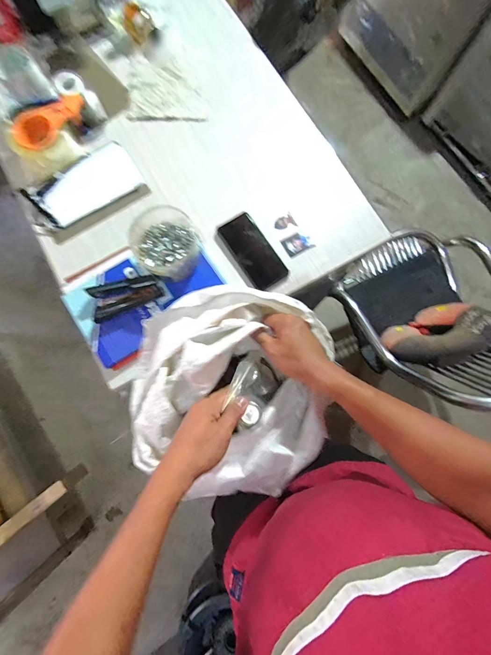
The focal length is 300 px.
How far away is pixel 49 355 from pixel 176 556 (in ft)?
3.65

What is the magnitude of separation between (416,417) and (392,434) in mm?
38

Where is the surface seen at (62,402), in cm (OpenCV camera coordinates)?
(-89.3, 36.6, 147.2)

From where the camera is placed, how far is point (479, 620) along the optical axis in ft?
0.68

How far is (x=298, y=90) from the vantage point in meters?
1.94

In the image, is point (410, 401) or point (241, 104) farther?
point (410, 401)

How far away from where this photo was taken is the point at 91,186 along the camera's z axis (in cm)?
65.3

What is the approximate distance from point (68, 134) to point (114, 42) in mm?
305

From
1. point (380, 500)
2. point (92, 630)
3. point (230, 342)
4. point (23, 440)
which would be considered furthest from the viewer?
point (23, 440)

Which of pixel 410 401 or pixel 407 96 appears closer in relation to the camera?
pixel 410 401

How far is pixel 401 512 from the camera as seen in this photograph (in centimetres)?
32.6

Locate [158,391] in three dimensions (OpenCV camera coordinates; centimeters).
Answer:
(-13.0, 9.5, 45.1)

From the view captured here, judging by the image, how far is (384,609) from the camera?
8.64 inches

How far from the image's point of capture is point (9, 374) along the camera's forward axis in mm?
1444

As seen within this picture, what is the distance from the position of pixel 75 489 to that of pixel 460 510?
1.51m

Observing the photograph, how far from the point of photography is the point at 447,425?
381 mm

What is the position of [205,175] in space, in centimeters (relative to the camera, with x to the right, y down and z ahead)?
(-8.9, -34.0, 67.5)

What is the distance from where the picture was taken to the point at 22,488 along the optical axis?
51.01 inches

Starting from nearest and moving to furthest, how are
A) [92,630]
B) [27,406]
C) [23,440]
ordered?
[92,630]
[23,440]
[27,406]

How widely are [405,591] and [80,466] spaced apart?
1.53 m

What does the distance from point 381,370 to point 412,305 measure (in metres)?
0.30

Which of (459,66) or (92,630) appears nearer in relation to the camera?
(92,630)

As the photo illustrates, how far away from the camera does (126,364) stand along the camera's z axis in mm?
579
